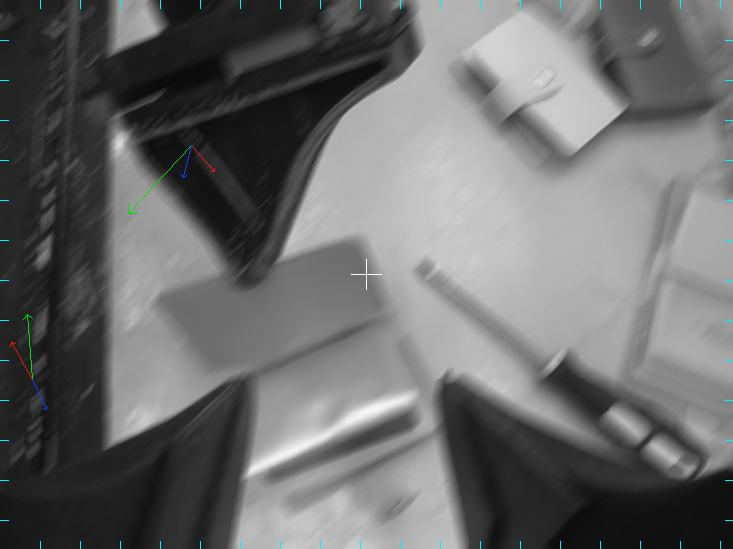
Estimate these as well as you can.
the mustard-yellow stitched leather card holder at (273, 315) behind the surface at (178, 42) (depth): 9.7 cm
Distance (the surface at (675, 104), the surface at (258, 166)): 33.1 cm
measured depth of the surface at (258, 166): 17.8 cm
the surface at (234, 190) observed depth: 18.5 cm
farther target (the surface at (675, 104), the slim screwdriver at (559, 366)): the surface at (675, 104)
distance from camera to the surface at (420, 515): 28.2 cm
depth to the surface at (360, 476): 28.0 cm
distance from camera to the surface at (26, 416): 27.1 cm
